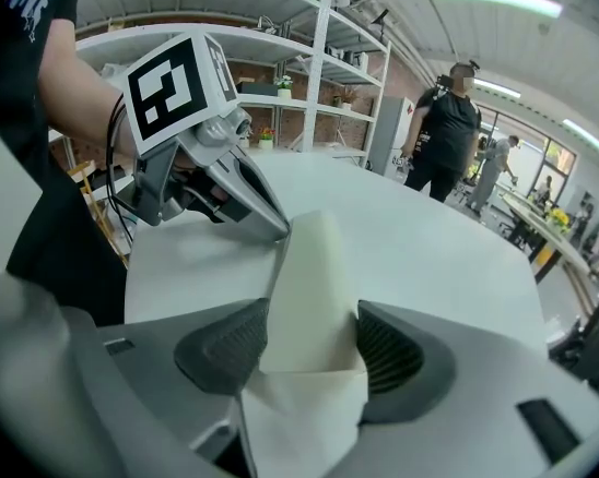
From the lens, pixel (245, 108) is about 130.1 cm away.
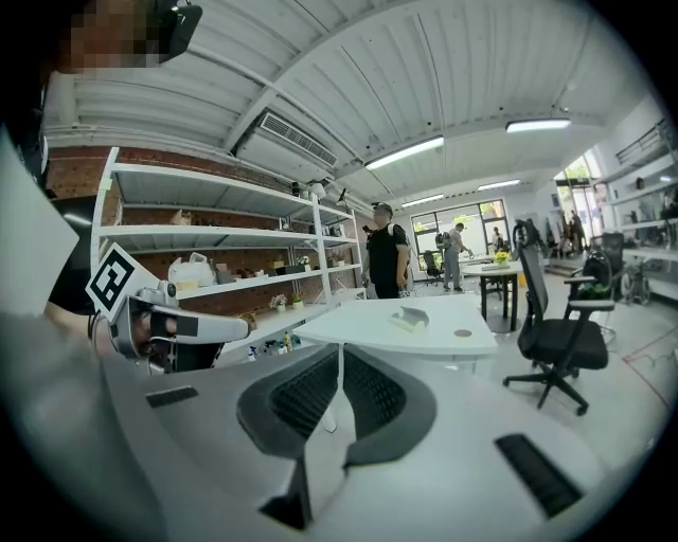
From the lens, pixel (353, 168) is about 266.8 cm away.
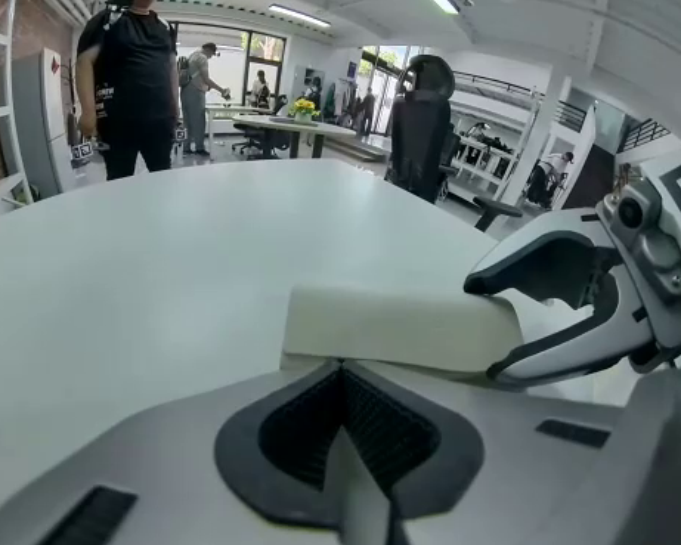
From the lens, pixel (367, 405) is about 8.9 cm away.
